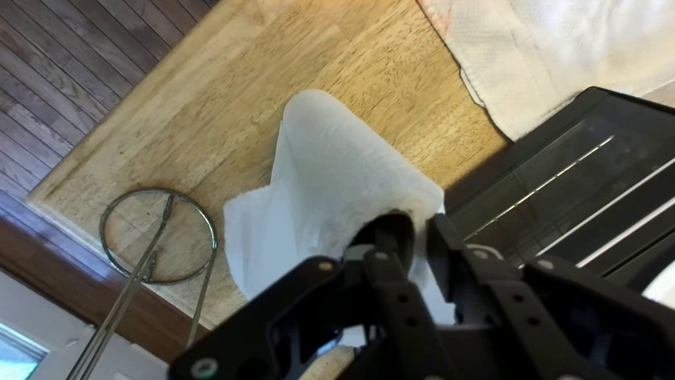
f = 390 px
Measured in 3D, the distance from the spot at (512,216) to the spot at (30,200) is 50.2 cm.
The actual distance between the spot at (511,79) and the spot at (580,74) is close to 8.0 cm.
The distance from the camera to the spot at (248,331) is 9.2 cm.
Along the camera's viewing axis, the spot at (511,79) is 42.6 cm out.
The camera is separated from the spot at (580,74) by 43.2 cm.
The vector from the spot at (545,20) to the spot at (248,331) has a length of 44.7 cm.
